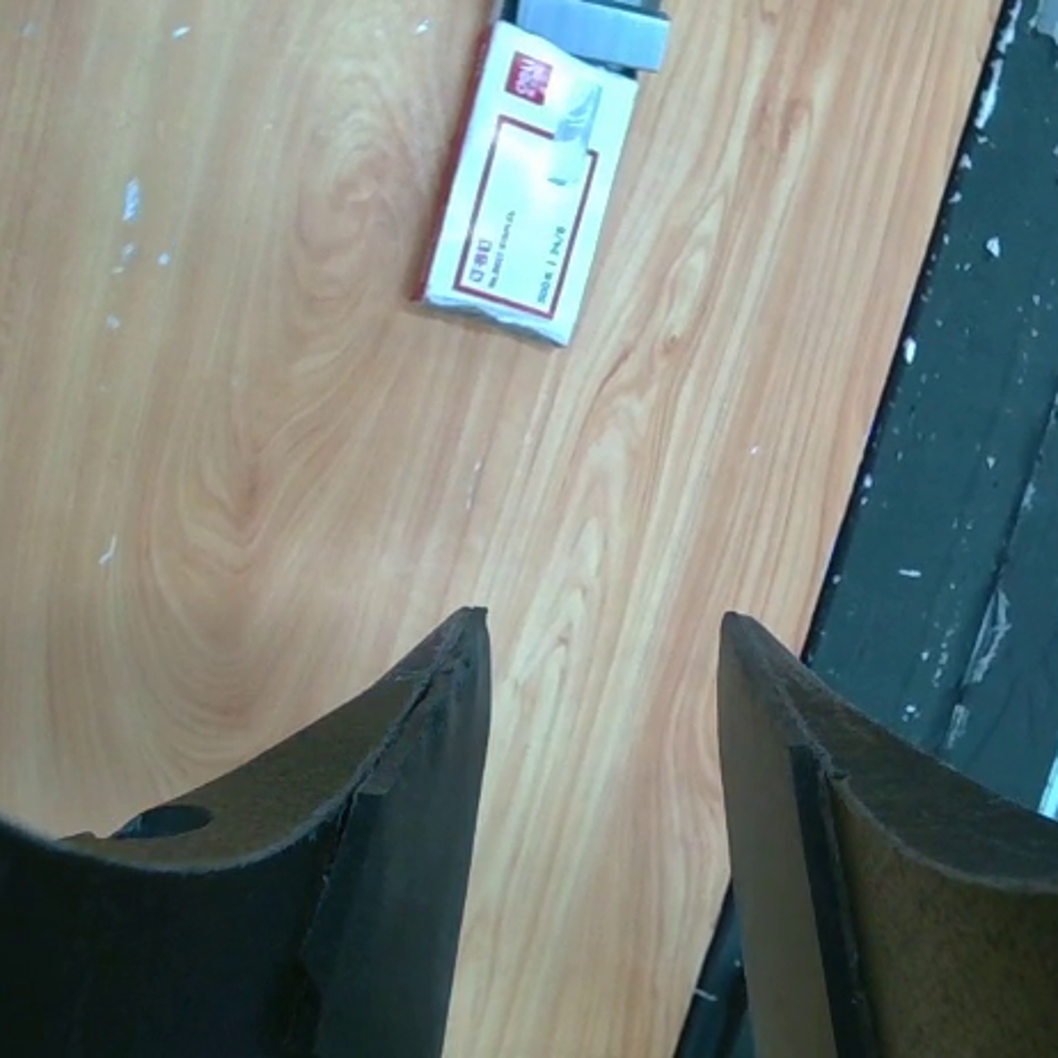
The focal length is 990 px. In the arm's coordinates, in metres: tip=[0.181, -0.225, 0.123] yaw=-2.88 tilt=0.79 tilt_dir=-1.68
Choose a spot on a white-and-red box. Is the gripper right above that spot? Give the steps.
White-and-red box: at (548, 120)
Where the gripper would land: (443, 512)
Offset right in the image ≈ 0.024 m
Offset up in the image ≈ 0.097 m
Image right, in the arm's axes = (cos(yaw), sin(yaw)) = (cos(-2.88), sin(-2.88)) = (-0.966, -0.259)
Image up, in the arm's axes = (-sin(yaw), cos(yaw)) = (0.259, -0.966)
Move = offset right * image right + offset up * image up = 0.024 * (-0.966, -0.259) + 0.097 * (0.259, -0.966) = (0.002, -0.100) m
New position = tip + move = (0.181, -0.225) + (0.002, -0.100) = (0.183, -0.325) m
Distance to move = sqrt(0.002^2 + (-0.100)^2) = 0.100 m
Lined up (within 0.02 m)? 0.100 >= 0.02, so no
